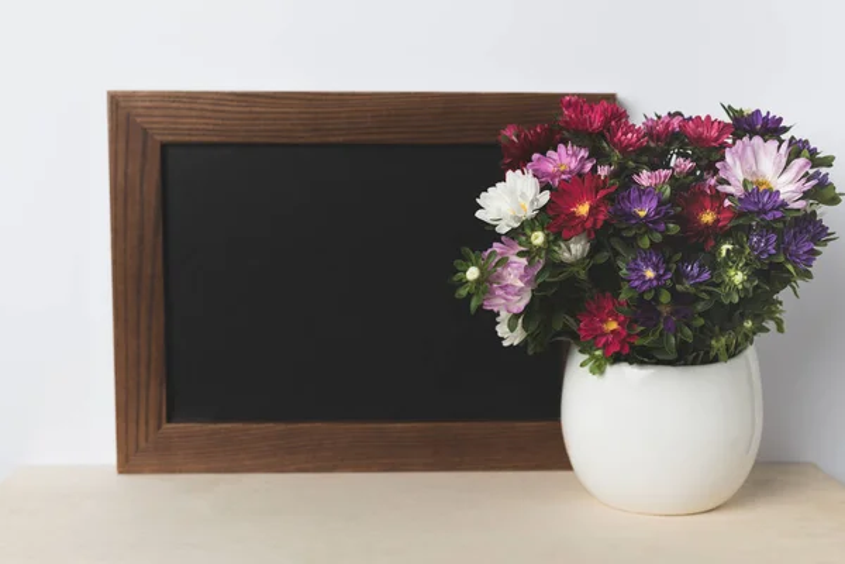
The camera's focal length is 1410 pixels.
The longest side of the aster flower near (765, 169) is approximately 66 millimetres.
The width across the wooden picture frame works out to 423 millimetres.
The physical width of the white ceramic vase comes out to 134 millimetres.
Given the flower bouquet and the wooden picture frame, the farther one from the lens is the wooden picture frame.
